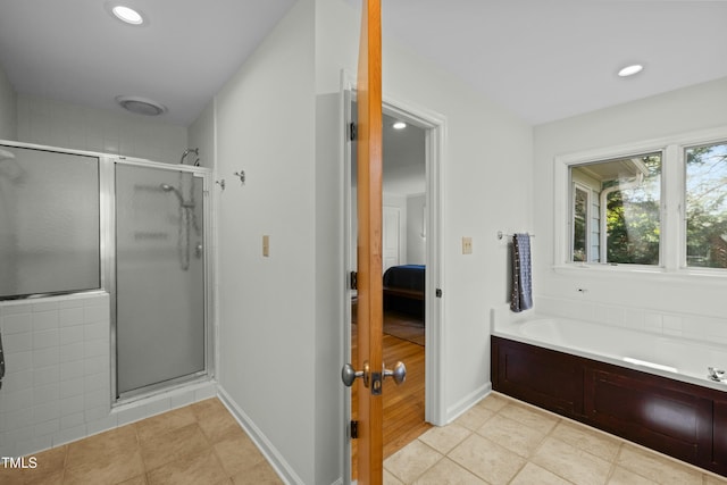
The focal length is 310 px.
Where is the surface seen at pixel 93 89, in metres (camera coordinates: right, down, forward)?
(-2.08, -1.18, 2.37)

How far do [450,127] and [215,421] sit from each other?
2.58 metres

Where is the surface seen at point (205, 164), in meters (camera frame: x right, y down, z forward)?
(-1.40, -0.69, 2.71)

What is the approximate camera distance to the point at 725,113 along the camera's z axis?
84.8 inches

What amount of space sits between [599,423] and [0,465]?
3.57 metres

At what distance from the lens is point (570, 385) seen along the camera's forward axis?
213 centimetres

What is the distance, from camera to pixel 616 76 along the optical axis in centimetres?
215

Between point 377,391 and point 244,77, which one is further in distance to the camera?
point 244,77

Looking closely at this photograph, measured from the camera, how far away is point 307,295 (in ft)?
4.68

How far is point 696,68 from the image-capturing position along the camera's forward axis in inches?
80.0

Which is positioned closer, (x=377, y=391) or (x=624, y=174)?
(x=377, y=391)

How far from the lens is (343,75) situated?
1438 millimetres

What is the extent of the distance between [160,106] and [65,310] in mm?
1760

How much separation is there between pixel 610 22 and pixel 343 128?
1538 mm

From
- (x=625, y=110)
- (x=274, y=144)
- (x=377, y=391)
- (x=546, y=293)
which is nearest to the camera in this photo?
(x=377, y=391)

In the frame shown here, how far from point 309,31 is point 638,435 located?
9.53 ft

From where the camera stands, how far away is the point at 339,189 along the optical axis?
57.7 inches

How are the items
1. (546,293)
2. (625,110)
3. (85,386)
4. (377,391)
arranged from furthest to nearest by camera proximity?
(546,293)
(625,110)
(85,386)
(377,391)

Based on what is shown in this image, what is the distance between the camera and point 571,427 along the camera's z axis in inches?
81.0

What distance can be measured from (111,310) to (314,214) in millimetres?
1779

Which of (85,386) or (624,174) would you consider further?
(624,174)

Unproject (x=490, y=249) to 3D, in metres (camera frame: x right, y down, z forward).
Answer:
(1.03, 0.06, 2.49)

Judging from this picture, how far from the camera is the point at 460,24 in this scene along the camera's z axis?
1644 millimetres
